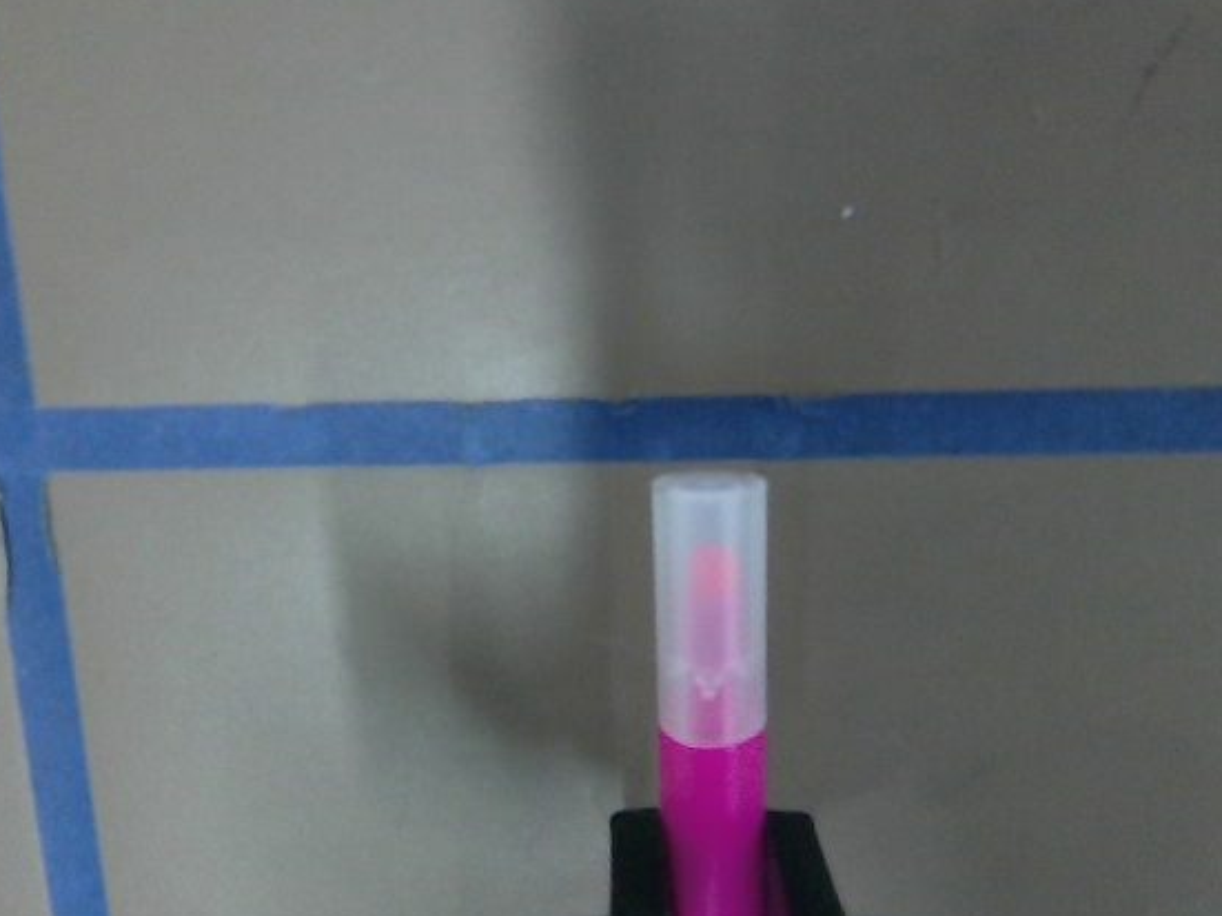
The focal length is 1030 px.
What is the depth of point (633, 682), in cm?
16.8
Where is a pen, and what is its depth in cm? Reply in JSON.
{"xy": [710, 537], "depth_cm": 14.0}
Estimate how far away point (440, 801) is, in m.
0.17
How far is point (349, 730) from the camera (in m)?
0.17
